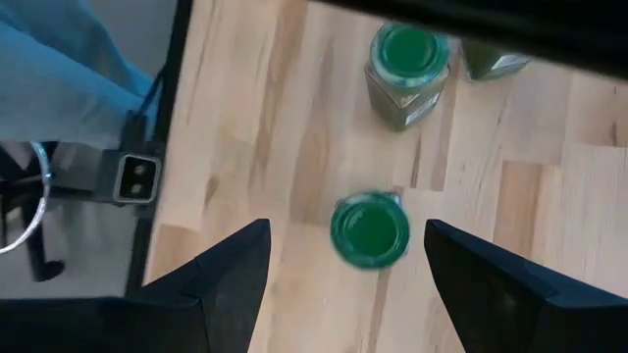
Operator: Would turning the camera to the left make the toppled green-capped jar located at 492,63 drift toward the edge of the frame? Format: JSON
Robot: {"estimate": "yes"}
Operator: During a left-to-right gripper sweep in the camera's view, is the toppled green-capped jar located at 492,63 reached after or before the gripper's present spot? Format: JSON
Robot: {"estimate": "after"}
Operator: If the image is read out row by row starting from the top, is the green-lidded spice jar located at 369,220 reached after the toppled green-capped jar located at 492,63? Format: JSON
Robot: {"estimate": "yes"}
